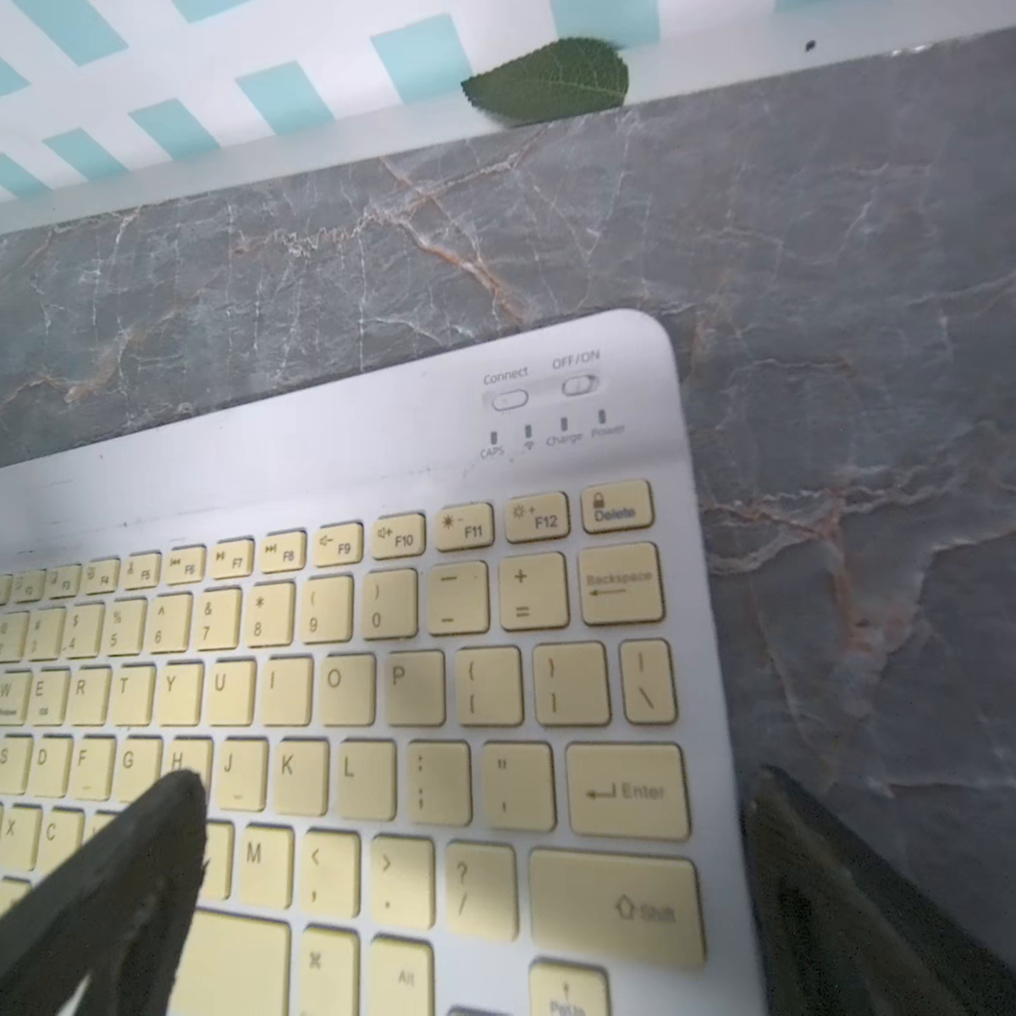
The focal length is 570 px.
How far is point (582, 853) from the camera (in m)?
0.102
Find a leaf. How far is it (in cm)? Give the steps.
Location: (549, 78)
Edge pixels: (467, 100), (627, 64)
Apparent size = √((627 - 467)² + (100 - 64)²) = 164 px
Actual size ≈ 5.1 cm
Distance = focal length × actual size / apparent size = 570 × 5.1 / 164 = 17.7 cm
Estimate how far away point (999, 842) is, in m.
0.087
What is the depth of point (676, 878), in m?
0.096
